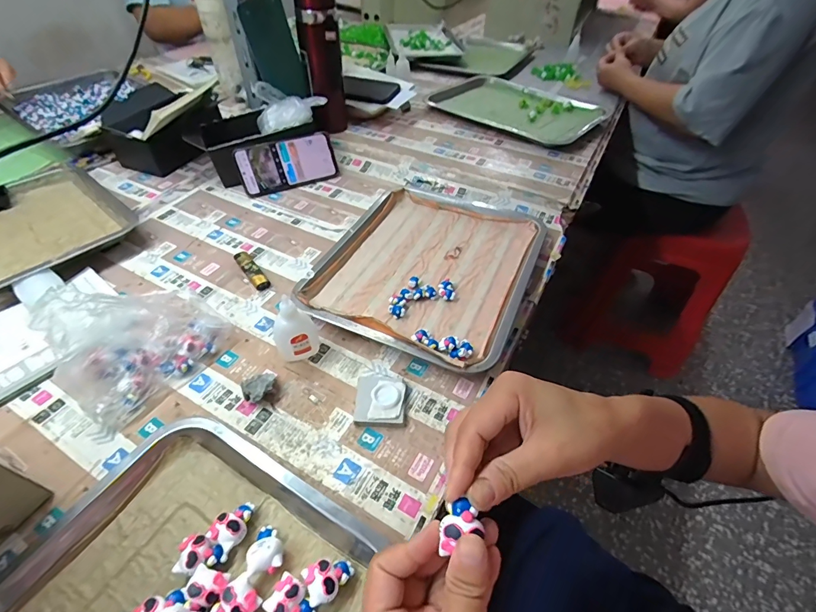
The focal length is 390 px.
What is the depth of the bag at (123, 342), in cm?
40.3
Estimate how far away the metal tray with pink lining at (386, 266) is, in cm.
54.9
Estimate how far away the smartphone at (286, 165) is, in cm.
68.9
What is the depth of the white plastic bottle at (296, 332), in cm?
42.6
